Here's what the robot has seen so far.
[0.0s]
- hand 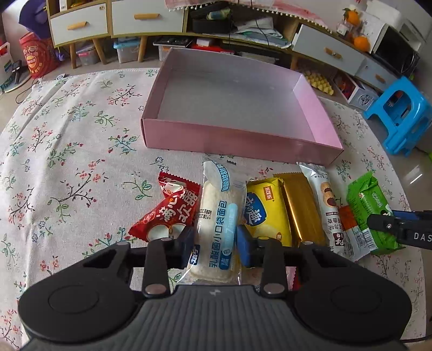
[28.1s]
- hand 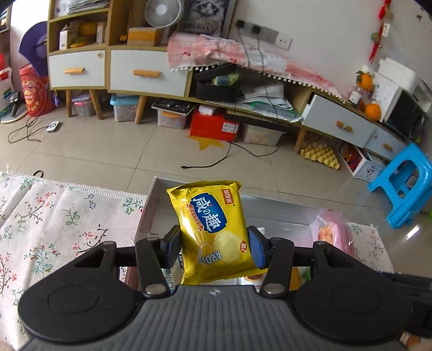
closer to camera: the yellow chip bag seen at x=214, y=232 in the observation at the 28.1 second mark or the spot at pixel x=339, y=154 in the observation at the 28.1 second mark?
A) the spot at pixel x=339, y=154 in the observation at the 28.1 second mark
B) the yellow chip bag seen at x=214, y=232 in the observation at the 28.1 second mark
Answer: B
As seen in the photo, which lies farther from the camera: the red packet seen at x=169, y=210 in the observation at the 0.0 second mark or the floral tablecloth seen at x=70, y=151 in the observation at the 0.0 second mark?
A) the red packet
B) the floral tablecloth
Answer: B
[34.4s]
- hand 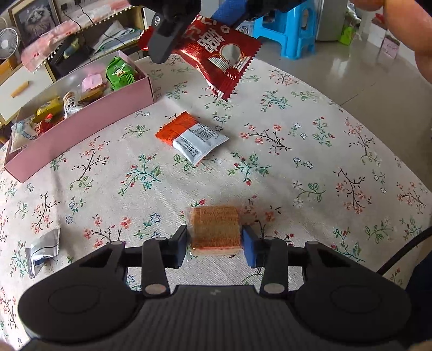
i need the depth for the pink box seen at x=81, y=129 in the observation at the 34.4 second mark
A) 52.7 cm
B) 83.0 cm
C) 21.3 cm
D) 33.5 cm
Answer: C
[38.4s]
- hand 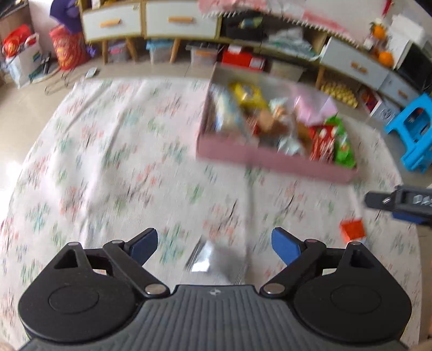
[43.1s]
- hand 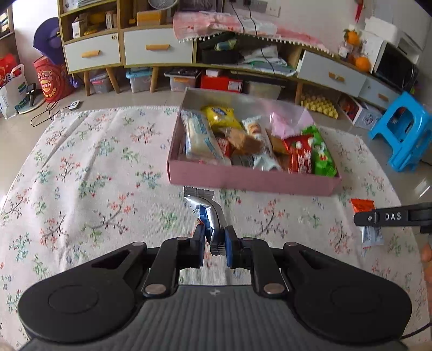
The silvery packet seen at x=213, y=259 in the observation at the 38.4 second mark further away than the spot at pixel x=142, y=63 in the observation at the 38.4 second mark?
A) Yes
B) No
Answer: B
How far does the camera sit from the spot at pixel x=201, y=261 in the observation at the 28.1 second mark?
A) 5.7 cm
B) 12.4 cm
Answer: B
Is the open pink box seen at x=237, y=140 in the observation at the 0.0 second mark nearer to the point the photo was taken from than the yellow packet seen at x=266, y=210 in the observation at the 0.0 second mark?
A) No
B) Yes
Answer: A
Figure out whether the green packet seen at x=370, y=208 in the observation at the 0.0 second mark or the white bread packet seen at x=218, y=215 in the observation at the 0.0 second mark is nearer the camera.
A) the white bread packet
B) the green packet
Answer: A
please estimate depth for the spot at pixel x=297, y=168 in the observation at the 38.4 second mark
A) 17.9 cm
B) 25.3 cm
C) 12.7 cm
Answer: B
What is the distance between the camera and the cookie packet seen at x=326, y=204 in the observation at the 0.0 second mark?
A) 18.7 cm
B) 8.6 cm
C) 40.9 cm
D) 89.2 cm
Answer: A
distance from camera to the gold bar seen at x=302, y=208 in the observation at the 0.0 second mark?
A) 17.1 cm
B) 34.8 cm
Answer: A
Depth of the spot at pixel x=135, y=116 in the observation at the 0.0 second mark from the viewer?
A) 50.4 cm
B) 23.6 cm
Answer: B
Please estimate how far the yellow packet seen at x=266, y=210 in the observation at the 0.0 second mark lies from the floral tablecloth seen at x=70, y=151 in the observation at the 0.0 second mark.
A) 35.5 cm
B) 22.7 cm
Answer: B
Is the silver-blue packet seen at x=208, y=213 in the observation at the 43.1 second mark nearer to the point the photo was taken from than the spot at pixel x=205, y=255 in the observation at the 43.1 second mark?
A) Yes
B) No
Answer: A
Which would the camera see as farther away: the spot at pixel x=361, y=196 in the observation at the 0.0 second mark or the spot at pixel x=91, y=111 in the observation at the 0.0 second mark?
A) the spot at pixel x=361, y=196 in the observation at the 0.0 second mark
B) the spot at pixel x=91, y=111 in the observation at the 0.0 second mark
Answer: B
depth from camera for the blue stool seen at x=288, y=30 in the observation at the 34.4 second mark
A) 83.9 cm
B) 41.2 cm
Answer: A
